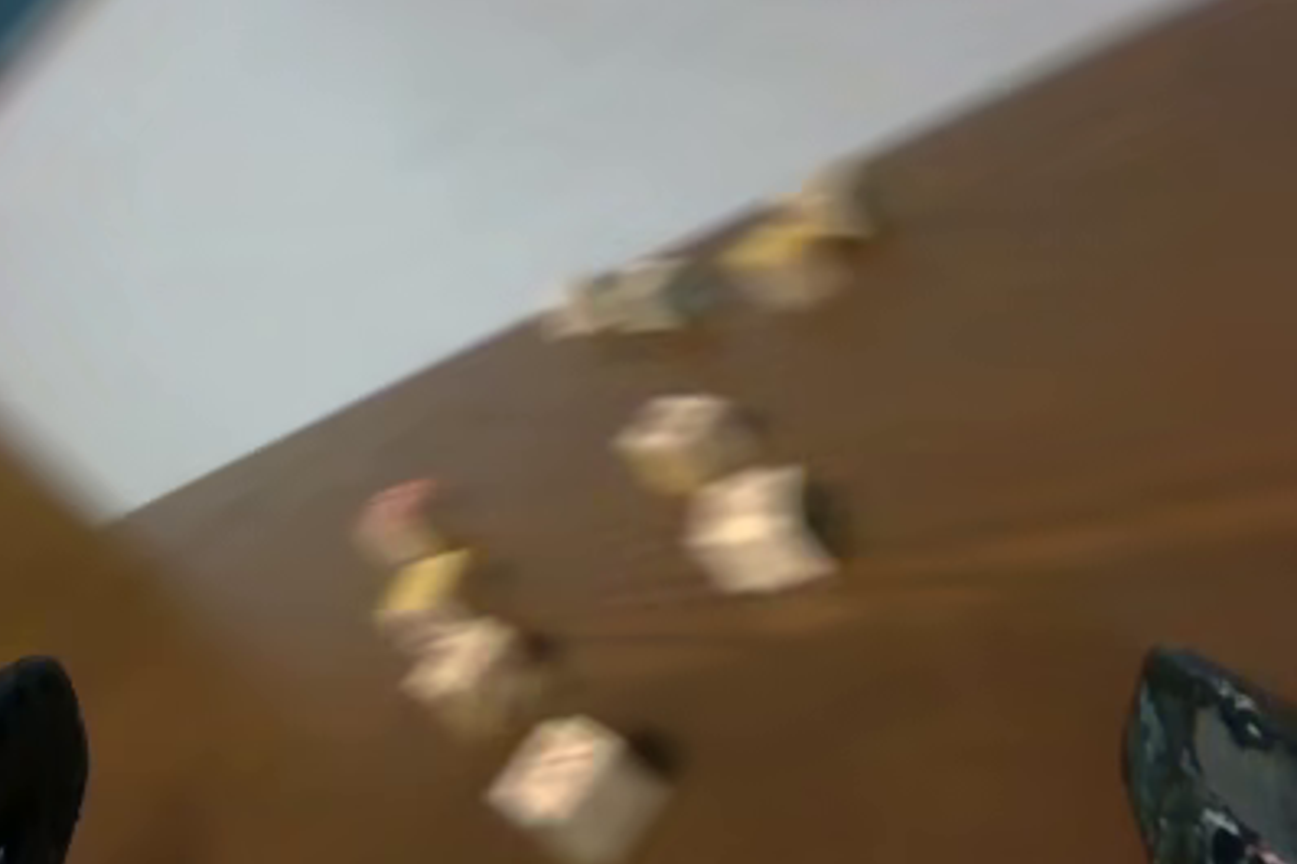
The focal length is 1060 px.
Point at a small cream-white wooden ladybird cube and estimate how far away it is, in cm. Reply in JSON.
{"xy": [757, 546], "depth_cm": 37.0}
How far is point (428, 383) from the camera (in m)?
0.779
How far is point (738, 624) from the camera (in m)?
0.376
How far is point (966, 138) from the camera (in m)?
0.544
